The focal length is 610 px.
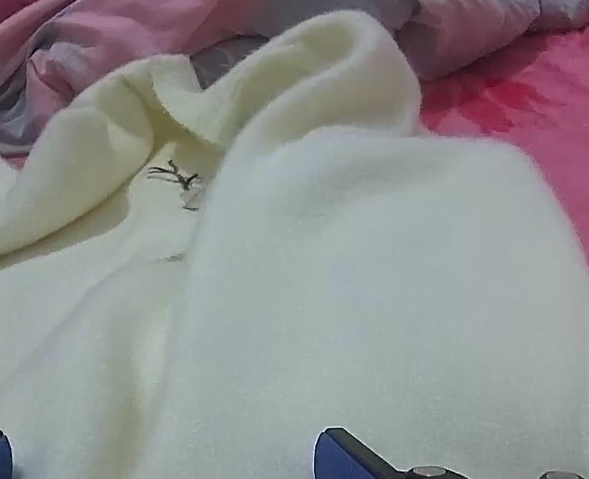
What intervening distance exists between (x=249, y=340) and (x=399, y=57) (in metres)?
0.199

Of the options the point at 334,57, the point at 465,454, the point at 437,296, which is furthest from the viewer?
the point at 334,57

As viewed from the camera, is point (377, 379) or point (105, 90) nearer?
point (377, 379)

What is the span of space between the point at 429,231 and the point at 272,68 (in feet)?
0.504

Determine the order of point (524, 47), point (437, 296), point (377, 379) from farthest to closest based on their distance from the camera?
point (524, 47), point (437, 296), point (377, 379)

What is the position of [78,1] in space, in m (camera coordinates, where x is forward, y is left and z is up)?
(0.505, 0.187, 0.223)

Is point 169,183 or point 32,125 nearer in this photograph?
point 169,183

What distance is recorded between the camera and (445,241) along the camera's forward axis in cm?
22.0

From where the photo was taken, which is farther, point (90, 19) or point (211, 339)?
point (90, 19)

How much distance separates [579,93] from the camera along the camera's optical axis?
1.455 ft

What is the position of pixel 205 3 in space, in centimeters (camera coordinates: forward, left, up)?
(45.4, 6.3, 18.7)

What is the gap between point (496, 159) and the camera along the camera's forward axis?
0.897ft

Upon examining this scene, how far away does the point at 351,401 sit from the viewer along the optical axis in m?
0.159

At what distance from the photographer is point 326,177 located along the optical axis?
25.4 cm

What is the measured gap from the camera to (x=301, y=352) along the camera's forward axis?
0.182 metres

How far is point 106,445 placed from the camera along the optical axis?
0.143 meters

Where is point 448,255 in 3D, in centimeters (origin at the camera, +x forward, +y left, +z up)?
(21.3, -5.5, -0.5)

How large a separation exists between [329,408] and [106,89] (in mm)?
296

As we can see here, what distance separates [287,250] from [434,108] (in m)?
0.279

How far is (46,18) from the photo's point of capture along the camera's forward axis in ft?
1.684

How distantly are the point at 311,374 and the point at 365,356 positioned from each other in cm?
1.7

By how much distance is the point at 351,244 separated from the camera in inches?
8.86

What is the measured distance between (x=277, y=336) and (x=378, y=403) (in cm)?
4.3
